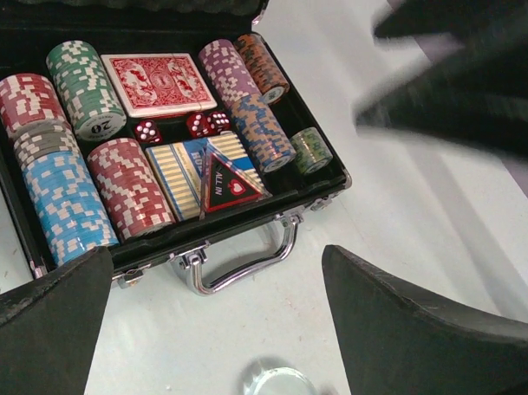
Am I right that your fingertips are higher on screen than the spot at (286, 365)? Yes
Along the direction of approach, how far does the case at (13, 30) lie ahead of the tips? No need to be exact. 19 cm
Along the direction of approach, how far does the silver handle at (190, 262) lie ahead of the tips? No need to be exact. 6 cm
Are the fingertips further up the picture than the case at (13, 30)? No
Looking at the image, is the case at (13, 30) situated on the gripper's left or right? Left
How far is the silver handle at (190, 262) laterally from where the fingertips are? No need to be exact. 2 cm left
